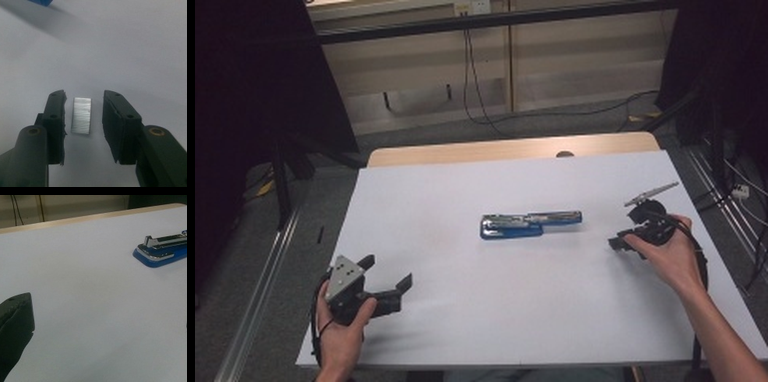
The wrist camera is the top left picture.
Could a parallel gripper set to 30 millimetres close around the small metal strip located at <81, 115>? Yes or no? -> Yes.
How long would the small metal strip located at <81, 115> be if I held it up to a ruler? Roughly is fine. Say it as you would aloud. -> Twenty-four millimetres.
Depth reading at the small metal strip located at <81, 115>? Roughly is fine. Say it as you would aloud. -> One hundred fourteen millimetres.
